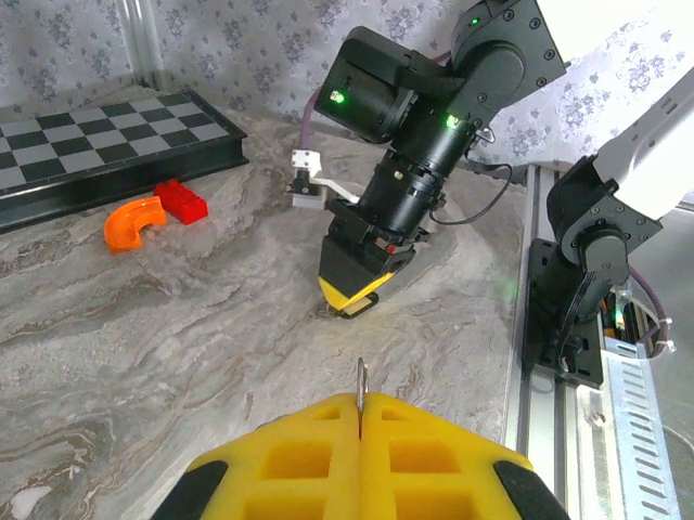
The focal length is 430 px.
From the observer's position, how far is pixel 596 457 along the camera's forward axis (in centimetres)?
33.1

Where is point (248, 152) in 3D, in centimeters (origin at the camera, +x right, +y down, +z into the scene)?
(-15.2, -16.0, 62.4)

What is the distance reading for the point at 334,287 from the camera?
1.229 feet

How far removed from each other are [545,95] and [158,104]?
22.41 inches

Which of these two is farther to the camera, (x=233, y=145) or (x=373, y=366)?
(x=233, y=145)

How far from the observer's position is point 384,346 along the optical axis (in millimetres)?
390

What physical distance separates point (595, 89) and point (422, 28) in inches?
10.32

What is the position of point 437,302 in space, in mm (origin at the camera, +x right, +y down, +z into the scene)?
(88, 43, 438)

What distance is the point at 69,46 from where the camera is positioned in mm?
674

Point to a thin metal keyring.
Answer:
(361, 380)

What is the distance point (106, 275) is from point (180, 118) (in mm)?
277

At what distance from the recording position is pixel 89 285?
1.340ft

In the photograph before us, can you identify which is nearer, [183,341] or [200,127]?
[183,341]

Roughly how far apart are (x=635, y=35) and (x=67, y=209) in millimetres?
730

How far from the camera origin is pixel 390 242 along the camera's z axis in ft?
1.099

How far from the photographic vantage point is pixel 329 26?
668 mm

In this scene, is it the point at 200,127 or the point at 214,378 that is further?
the point at 200,127

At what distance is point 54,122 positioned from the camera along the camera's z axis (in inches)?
21.69
